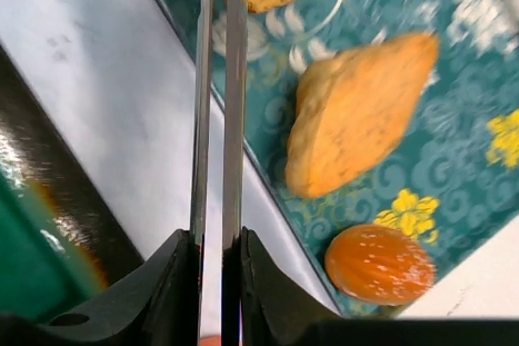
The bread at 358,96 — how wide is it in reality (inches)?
around 3.1 inches
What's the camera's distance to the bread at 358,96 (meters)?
around 0.268 meters
